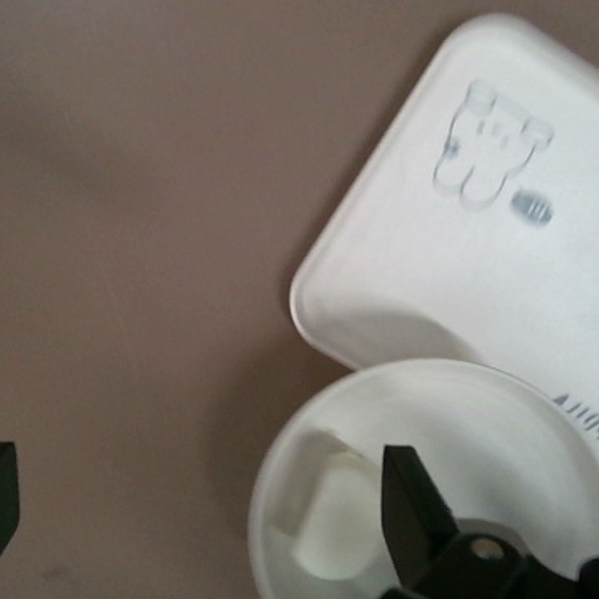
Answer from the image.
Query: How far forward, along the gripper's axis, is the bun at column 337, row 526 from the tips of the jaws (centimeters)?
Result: around 20 cm
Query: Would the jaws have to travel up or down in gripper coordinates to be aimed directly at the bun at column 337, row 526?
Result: down
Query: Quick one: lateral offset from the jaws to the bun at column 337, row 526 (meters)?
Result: 0.07 m right
